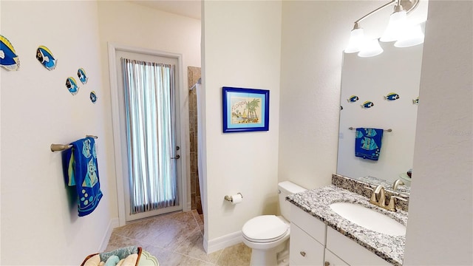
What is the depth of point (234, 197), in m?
1.983
